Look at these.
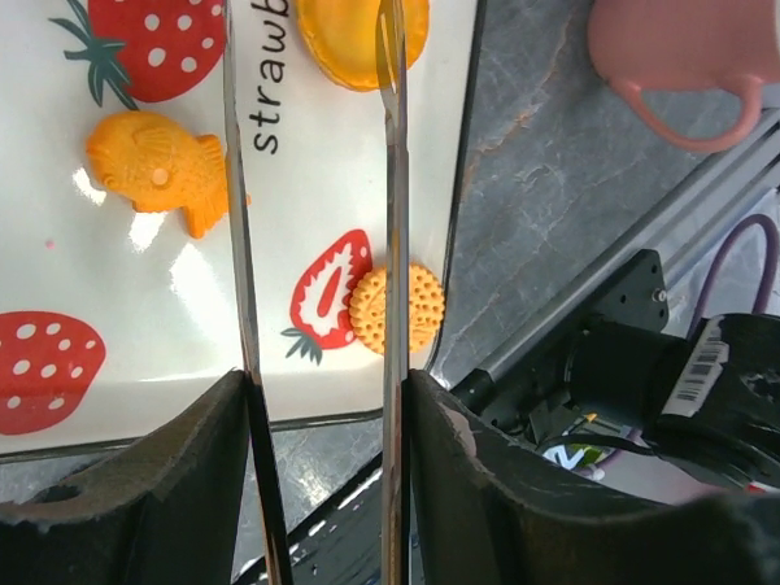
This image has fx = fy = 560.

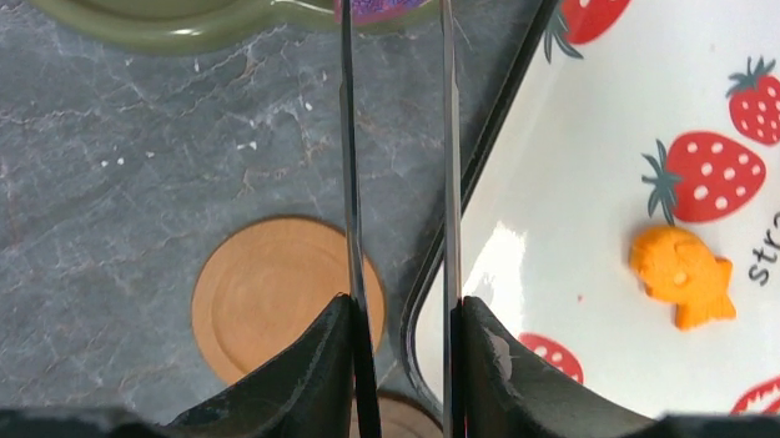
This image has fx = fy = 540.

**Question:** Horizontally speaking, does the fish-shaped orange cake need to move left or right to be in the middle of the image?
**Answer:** Left.

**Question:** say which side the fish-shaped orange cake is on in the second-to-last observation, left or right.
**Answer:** Left.

